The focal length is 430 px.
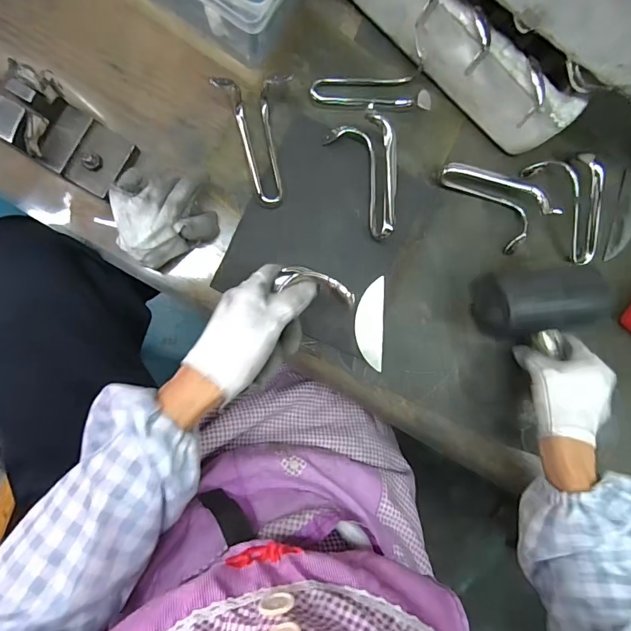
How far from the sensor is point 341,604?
24.2cm

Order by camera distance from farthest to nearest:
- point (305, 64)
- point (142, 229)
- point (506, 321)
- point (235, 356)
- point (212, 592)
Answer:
point (305, 64), point (506, 321), point (142, 229), point (235, 356), point (212, 592)

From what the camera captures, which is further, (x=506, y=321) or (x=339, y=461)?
(x=339, y=461)

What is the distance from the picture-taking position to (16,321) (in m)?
0.377

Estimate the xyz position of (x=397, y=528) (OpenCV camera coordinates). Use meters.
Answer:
(0.089, 0.230, 0.463)

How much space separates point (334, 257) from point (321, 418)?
0.210m

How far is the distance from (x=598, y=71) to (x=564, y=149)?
15.6 centimetres

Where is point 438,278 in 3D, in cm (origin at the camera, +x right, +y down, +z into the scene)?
(13.6, -4.1, 47.5)

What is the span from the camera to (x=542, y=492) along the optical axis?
1.305ft

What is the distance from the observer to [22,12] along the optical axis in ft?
1.389

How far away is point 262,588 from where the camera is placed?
0.259 m

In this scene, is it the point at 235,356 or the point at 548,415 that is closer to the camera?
the point at 235,356

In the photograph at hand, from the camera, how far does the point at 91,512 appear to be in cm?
29.1

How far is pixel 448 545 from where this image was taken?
1363 mm

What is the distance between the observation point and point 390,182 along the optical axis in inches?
16.90

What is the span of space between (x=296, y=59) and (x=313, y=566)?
47.6 centimetres

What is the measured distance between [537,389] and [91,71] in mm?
534

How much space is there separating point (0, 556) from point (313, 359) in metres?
0.300

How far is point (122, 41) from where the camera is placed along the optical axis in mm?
436

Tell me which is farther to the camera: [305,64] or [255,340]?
[305,64]

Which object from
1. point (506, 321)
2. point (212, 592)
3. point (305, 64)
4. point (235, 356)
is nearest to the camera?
point (212, 592)

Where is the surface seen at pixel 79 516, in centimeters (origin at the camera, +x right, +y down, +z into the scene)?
(-16.3, 13.9, 29.5)

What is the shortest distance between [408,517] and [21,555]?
36.5cm
